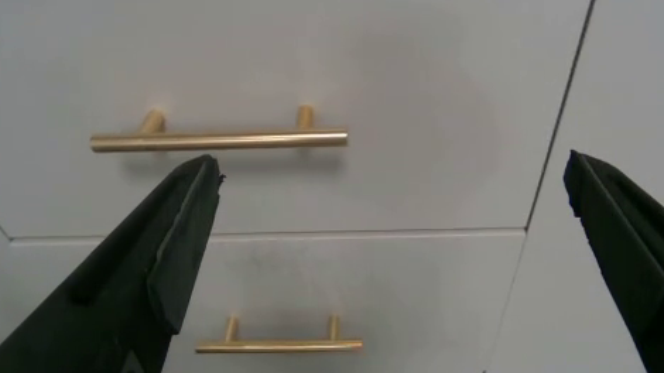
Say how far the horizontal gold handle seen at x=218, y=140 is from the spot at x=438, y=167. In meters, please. 0.139 meters
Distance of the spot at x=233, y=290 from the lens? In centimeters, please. 40.1 centimeters
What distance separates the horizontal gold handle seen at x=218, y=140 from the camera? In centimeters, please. 25.7 centimeters
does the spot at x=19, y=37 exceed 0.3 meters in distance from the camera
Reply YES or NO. NO
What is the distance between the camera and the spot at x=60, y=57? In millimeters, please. 250 millimeters
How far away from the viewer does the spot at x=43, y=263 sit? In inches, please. 15.0 inches
